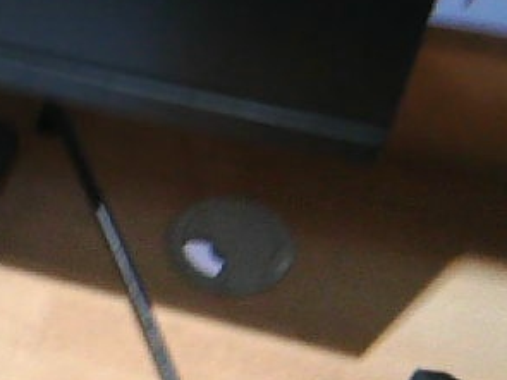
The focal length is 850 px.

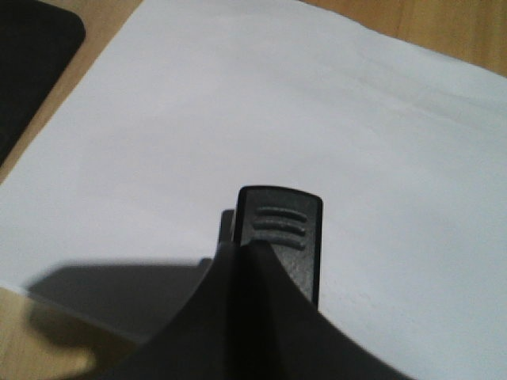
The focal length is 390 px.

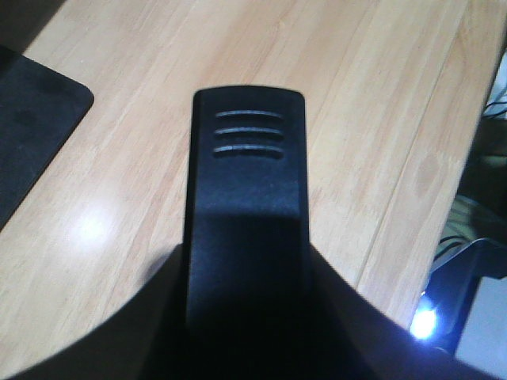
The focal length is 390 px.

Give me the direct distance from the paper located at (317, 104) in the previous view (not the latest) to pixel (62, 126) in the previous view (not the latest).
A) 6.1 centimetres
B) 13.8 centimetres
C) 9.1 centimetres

B

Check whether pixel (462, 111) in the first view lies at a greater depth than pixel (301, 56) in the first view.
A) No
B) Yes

B

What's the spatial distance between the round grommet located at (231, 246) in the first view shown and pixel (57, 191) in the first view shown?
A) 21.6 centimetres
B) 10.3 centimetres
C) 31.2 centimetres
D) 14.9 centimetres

B

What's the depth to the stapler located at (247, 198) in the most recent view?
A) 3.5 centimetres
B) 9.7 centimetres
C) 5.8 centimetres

B

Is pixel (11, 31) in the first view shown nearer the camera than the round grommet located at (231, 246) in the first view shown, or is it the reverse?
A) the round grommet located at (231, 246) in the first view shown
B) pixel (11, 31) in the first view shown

B

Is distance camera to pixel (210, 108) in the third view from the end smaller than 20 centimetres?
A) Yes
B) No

B

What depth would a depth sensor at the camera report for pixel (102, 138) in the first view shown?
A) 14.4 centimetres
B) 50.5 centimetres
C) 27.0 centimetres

B

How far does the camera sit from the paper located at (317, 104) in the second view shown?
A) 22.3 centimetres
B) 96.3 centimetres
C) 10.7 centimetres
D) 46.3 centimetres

A

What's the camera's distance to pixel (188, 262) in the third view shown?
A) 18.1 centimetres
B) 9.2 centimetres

B

